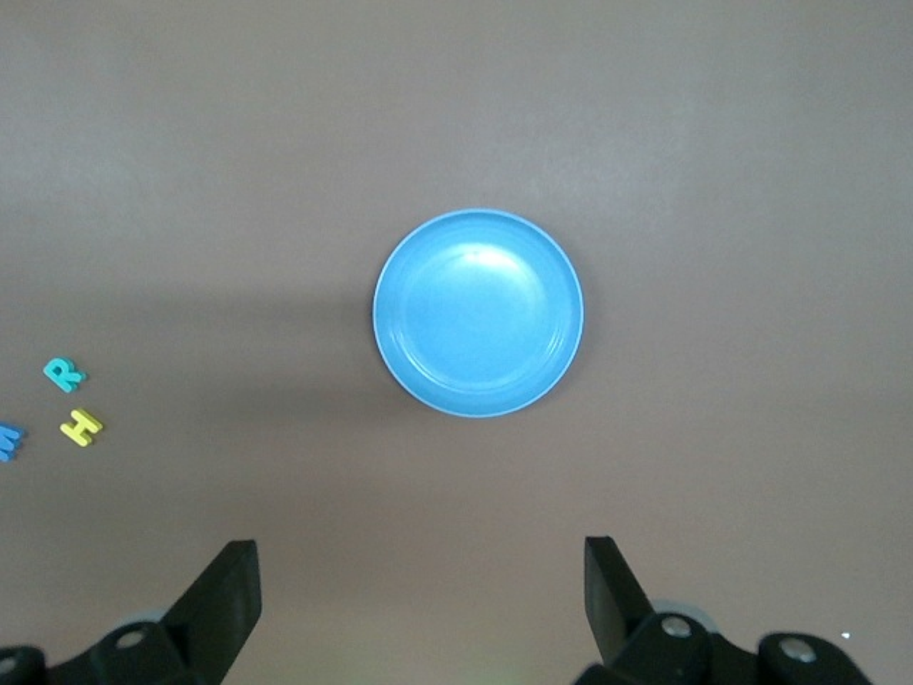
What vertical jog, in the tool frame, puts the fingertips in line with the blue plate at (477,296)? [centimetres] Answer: Move the gripper 6.3 centimetres up.
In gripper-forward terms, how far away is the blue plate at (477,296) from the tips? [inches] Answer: The blue plate at (477,296): 14.9 inches.
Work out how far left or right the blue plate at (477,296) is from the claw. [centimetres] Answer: Maybe 3.1 centimetres right.
